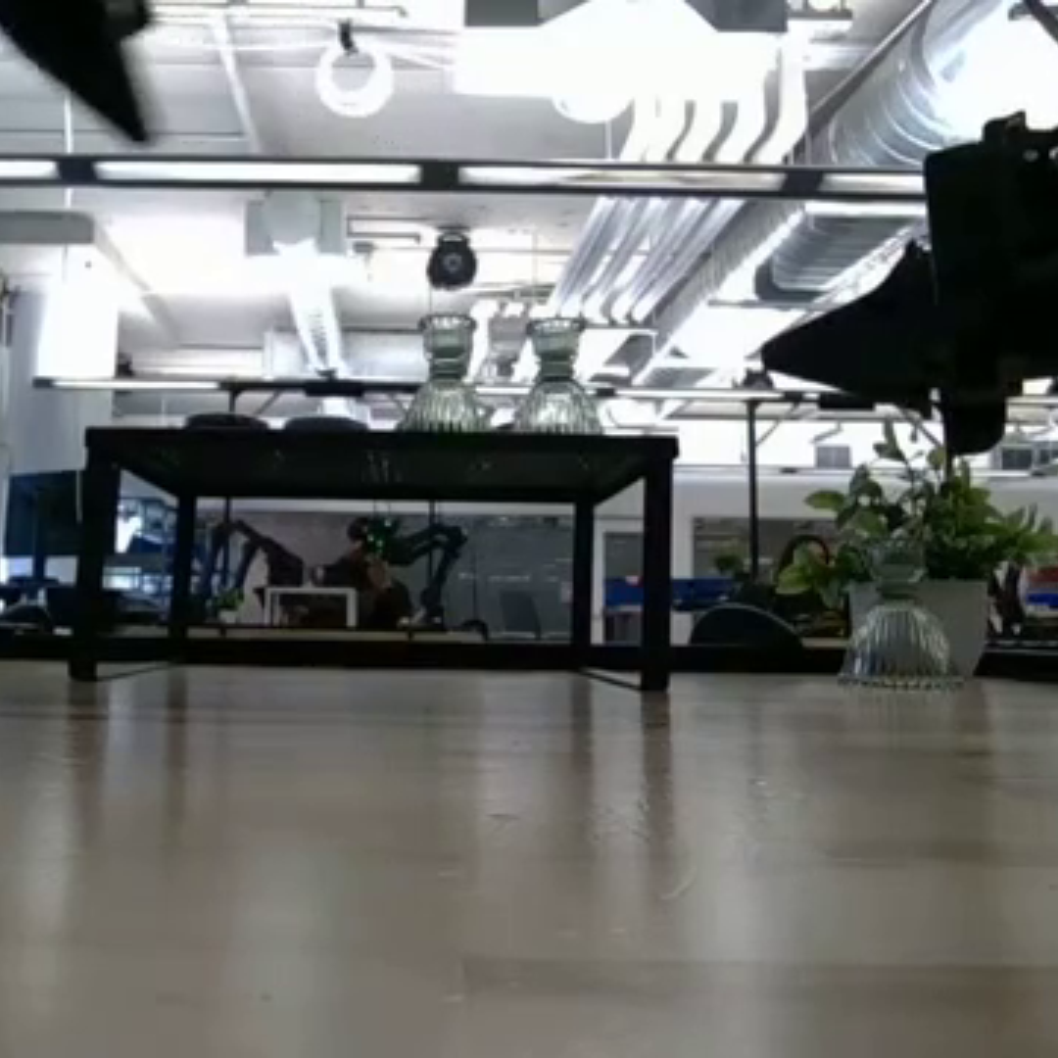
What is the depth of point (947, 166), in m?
0.355
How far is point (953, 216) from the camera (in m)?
0.350
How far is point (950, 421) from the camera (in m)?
0.498
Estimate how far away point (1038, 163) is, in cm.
39.2
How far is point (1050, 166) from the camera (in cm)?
39.2
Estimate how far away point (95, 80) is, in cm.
34.8
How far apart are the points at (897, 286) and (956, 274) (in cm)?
8.3
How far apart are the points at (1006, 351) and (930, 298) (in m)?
0.037
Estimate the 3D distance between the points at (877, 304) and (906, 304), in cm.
1.2
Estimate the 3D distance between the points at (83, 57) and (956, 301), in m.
0.328
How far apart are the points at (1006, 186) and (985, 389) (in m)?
0.145
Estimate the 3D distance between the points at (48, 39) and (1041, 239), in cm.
39.9
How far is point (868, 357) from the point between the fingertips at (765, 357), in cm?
5.2
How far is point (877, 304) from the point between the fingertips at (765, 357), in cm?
5.4
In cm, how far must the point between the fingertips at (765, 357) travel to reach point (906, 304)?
6.5
